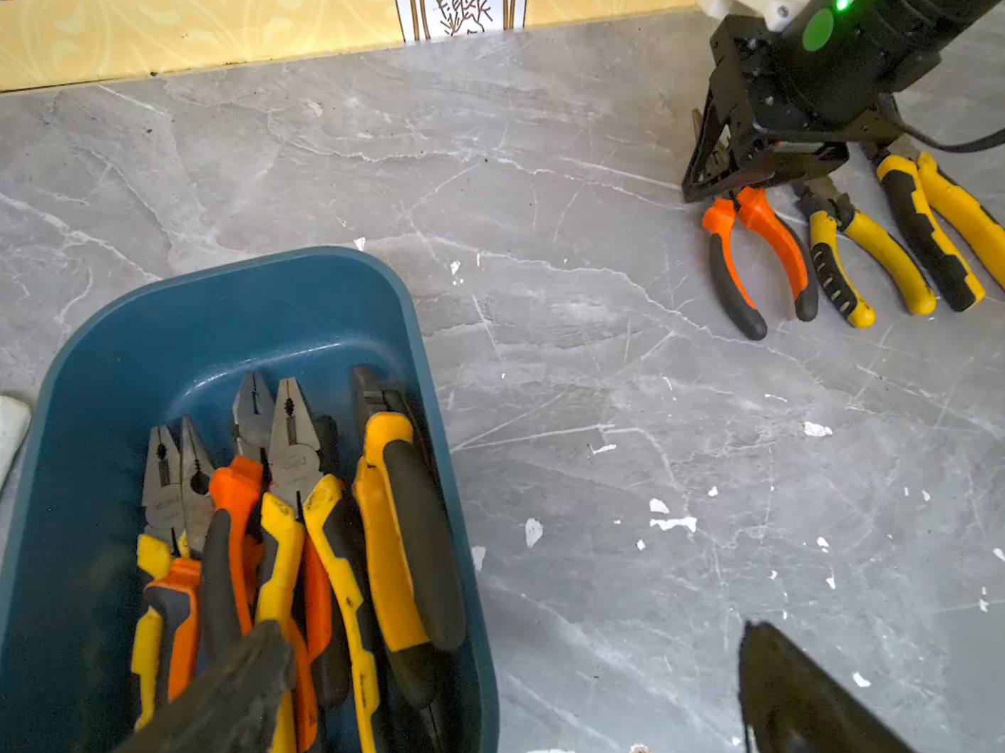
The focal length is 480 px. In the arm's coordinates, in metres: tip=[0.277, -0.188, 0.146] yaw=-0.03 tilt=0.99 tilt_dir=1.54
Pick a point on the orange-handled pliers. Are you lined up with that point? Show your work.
Orange-handled pliers: pixel (745, 208)
Going straight down, the gripper lands at: (502, 659)
Error right in the image: about 0.159 m
Error up in the image: about 0.242 m
Image right, in the arm's axes = (cos(yaw), sin(yaw)) = (cos(-0.03), sin(-0.03)) = (1.000, -0.030)
Image up, in the arm's axes = (-sin(yaw), cos(yaw)) = (0.030, 1.000)
Move = error right * image right + error up * image up = 0.159 * (1.000, -0.030) + 0.242 * (0.030, 1.000) = (0.166, 0.237) m
Goal = tip + move = (0.277, -0.188) + (0.166, 0.237) = (0.443, 0.049) m
Distance to move = sqrt(0.166^2 + 0.237^2) = 0.289 m
Lined up (within 0.02 m)? 0.289 >= 0.02, so no
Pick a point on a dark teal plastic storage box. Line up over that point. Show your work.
Dark teal plastic storage box: pixel (308, 312)
Going straight down, the gripper lands at: (502, 659)
Error right in the image: about -0.109 m
Error up in the image: about 0.158 m
Image right, in the arm's axes = (cos(yaw), sin(yaw)) = (cos(-0.03), sin(-0.03)) = (1.000, -0.030)
Image up, in the arm's axes = (-sin(yaw), cos(yaw)) = (0.030, 1.000)
Move = error right * image right + error up * image up = -0.109 * (1.000, -0.030) + 0.158 * (0.030, 1.000) = (-0.104, 0.161) m
Goal = tip + move = (0.277, -0.188) + (-0.104, 0.161) = (0.173, -0.027) m
Distance to move = sqrt((-0.104)^2 + 0.161^2) = 0.192 m
Lined up already (within 0.02 m)? 0.192 >= 0.02, so no
